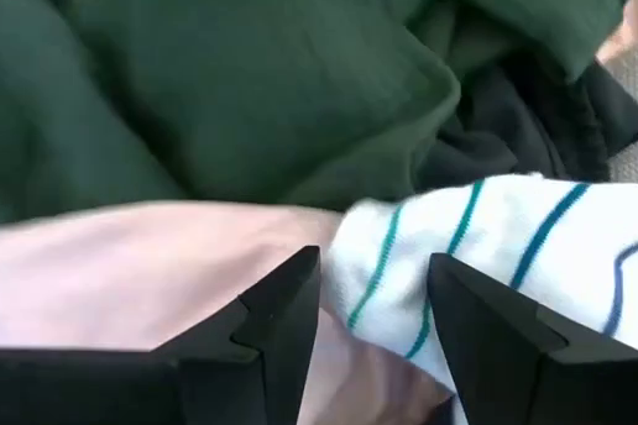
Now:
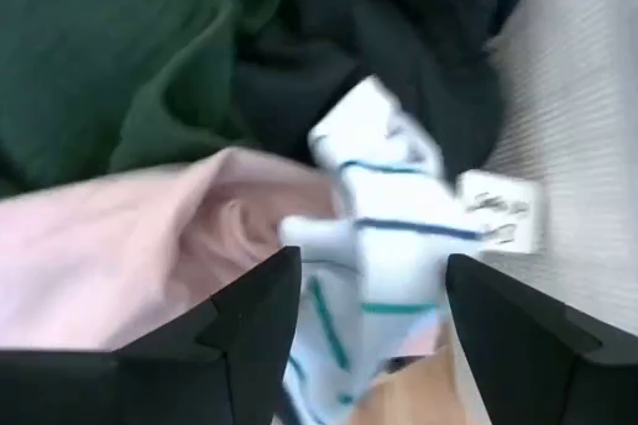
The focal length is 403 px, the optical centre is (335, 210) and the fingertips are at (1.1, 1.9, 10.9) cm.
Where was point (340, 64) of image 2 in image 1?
[508, 156]
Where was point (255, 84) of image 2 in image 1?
[440, 157]
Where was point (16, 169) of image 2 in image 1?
[192, 175]
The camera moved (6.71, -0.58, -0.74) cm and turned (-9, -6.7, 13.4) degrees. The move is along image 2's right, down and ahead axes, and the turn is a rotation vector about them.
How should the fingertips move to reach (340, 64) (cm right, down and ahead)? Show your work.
In image 1: (508, 156)
Lens distortion: small
Without the rotation = (508, 156) rotated by (9, 6.7, -13.4) degrees = (549, 35)
Parallax in x = 549 - 340 = 209 px
Pixels from centre = 549 - 335 = 214 px
Depth = (focal length * move right - pixels from centre * move ahead) / parallax = (403 * 6.71 - 214 * (-0.74)) / 209 = (2704.13 - (-158.36)) / 209 = 2862.49 / 209 = 13.7 cm
Right of the camera = (x - centre x) * depth / focal length = (340 - 335) * 13.7 / 403 = 0.2 cm
Down from the camera = (y - centre y) * depth / focal length = (64 - 210) * 13.7 / 403 = -5.0 cm
From the fingertips = (right, down, depth) - fingertips = (0.2, -5.0, 13.7) - (1.1, 1.9, 10.9) = (-0.9, -6.9, 2.8) cm
Between the fingers? no
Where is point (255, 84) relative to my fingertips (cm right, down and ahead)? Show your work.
In image 1: (440, 157)
Lens distortion: small
Without the rotation = (440, 157) rotated by (9, 6.7, -13.4) degrees = (473, 57)
Parallax in x = 473 - 255 = 218 px
Pixels from centre = 473 - 335 = 138 px
Depth = (focal length * move right - pixels from centre * move ahead) / parallax = (403 * 6.71 - 138 * (-0.74)) / 218 = (2704.13 - (-102.12)) / 218 = 2806.25 / 218 = 12.9 cm
Right of the camera = (x - centre x) * depth / focal length = (255 - 335) * 12.9 / 403 = -2.6 cm
Down from the camera = (y - centre y) * depth / focal length = (84 - 210) * 12.9 / 403 = -4.0 cm
From the fingertips = (right, down, depth) - fingertips = (-2.6, -4.0, 12.9) - (1.1, 1.9, 10.9) = (-3.7, -5.9, 2.0) cm
Between the fingers? no
